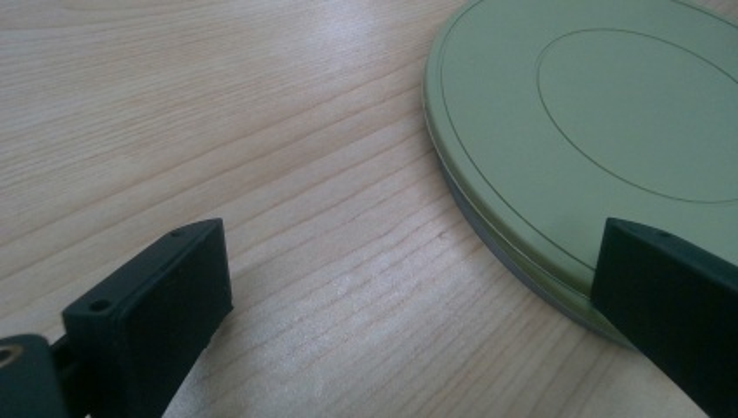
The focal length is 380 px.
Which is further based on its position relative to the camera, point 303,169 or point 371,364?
point 303,169

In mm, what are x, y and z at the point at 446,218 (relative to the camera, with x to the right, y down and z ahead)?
(25, 3, 122)

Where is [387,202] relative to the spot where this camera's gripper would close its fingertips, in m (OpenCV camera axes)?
(-0.004, -0.010, 0.010)

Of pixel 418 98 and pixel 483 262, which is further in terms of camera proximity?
pixel 418 98

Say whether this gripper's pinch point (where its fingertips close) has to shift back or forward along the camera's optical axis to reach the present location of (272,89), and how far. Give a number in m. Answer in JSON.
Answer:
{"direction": "forward", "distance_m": 0.030}

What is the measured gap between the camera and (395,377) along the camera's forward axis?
0.320 ft

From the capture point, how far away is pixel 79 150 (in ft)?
0.403

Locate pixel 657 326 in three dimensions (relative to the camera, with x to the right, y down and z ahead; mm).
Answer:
(55, 22, 72)

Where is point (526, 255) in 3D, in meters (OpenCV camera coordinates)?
(0.040, 0.012, 0.095)

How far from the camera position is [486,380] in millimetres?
99

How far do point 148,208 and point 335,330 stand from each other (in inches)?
2.68

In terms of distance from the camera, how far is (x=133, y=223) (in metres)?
0.112

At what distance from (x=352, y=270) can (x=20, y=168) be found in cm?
11.0

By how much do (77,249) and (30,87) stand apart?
0.238ft

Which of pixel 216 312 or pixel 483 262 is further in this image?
pixel 483 262

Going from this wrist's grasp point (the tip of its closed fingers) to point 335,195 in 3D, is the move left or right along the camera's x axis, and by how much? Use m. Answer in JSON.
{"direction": "left", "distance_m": 0.021}

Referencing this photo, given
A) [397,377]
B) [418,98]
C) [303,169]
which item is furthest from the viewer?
[418,98]

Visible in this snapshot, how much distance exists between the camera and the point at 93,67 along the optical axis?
142mm

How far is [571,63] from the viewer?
0.131m

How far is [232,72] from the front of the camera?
0.147 m

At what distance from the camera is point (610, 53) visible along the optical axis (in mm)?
139

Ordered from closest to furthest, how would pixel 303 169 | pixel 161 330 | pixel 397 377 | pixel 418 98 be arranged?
pixel 161 330
pixel 397 377
pixel 303 169
pixel 418 98

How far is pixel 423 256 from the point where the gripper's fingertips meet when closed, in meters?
0.010

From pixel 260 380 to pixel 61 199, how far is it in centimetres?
8.3

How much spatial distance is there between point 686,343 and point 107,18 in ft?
0.706

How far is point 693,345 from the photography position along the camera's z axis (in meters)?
0.065

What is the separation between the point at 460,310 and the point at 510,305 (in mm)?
15
